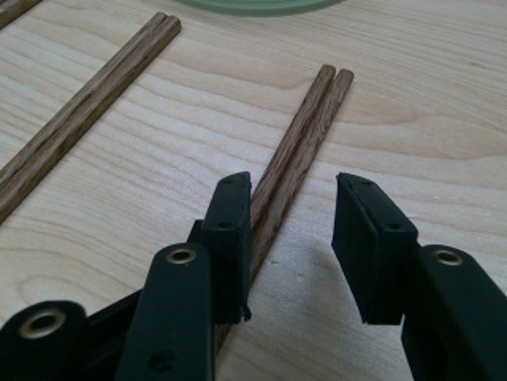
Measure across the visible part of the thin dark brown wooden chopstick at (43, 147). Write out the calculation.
True size ≈ 1.3 cm
Edges: (34, 138), (58, 161)
Size in pixels = sqrt((58 - 34)^2 + (161 - 138)^2) = 33 px
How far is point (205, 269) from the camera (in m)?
0.065
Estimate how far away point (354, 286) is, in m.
0.083
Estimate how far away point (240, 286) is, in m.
0.075
